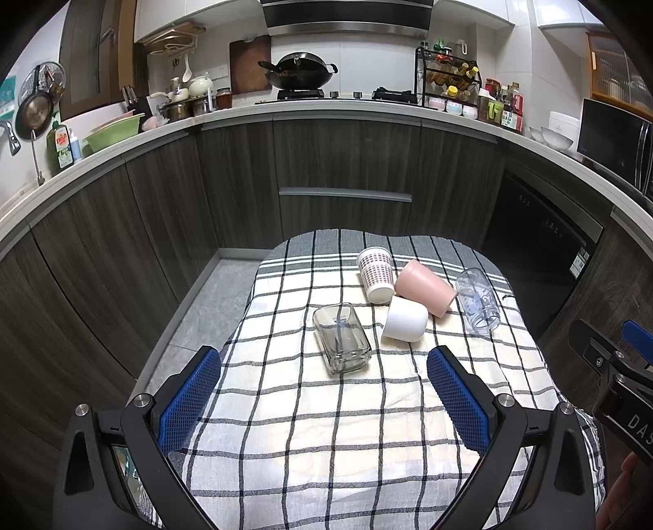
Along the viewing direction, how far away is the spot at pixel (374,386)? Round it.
0.33m
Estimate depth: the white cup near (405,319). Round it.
0.36m
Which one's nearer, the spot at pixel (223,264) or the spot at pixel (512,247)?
the spot at pixel (512,247)
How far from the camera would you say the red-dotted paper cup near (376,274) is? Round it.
0.45m
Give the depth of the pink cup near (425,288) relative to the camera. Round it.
0.42m
